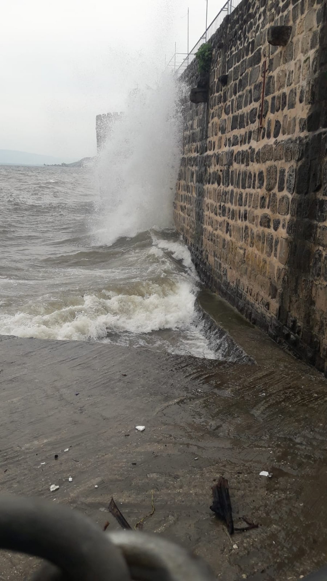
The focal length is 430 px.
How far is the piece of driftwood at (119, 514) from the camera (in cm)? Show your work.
Edges: (111, 498), (130, 529)
True size: about 20.0 cm
Size in pixels = sqrt((130 - 111)^2 + (529 - 498)^2) = 36 px
Distance from the camera = focal length * true size / size in pixels = 430 * 20.0 / 36 = 238.9 cm
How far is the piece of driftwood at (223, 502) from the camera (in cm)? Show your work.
Edges: (222, 476), (230, 535)
True size: about 32.1 cm
Size in pixels = sqrt((230 - 222)^2 + (535 - 476)^2) = 60 px
Distance from the camera = focal length * true size / size in pixels = 430 * 32.1 / 60 = 230.1 cm
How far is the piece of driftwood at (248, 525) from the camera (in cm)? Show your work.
Edges: (234, 527), (258, 527)
True size: about 12.5 cm
Size in pixels = 258 - 234 = 24 px
Distance from the camera = focal length * true size / size in pixels = 430 * 12.5 / 24 = 224.0 cm
